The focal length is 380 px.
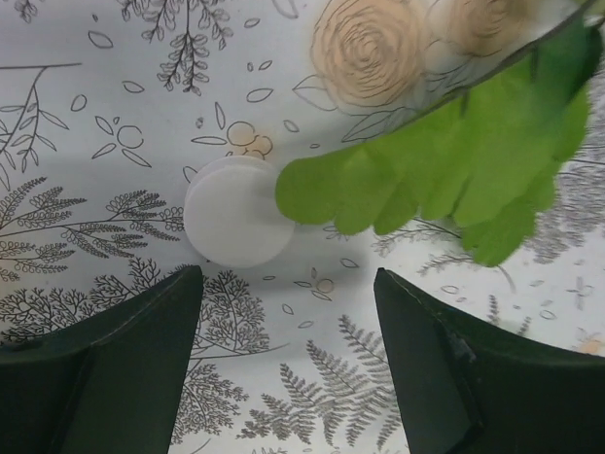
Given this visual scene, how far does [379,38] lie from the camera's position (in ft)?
0.408

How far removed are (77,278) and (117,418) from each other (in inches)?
3.29

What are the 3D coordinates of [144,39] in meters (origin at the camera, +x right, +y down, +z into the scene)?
(-0.048, -0.057, 0.114)

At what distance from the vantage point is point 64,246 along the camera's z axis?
0.449ft

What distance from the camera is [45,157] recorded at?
0.123 m

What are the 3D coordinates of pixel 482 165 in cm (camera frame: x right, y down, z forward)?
(5.2, -1.8, 11.0)

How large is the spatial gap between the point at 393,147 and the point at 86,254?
11.6cm

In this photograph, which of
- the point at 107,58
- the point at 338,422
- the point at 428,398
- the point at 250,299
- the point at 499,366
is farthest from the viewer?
the point at 338,422

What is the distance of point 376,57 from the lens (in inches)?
4.99

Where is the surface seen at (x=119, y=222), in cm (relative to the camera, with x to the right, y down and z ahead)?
(-6.7, -0.2, 13.6)

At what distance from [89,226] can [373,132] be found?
0.352 ft

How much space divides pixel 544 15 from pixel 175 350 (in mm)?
163

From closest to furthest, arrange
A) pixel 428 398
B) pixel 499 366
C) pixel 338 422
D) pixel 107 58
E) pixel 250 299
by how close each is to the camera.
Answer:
pixel 499 366, pixel 428 398, pixel 107 58, pixel 250 299, pixel 338 422

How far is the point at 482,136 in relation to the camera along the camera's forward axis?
10.7 centimetres

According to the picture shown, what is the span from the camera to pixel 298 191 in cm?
10.6

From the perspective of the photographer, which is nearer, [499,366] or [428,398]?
[499,366]

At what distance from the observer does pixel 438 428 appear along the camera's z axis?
8.7 centimetres

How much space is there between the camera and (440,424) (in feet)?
0.282

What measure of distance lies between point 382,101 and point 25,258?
0.463 feet

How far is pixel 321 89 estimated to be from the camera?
128 mm

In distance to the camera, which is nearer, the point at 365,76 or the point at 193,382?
the point at 365,76

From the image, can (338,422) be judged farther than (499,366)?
Yes

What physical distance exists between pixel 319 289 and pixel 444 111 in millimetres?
88
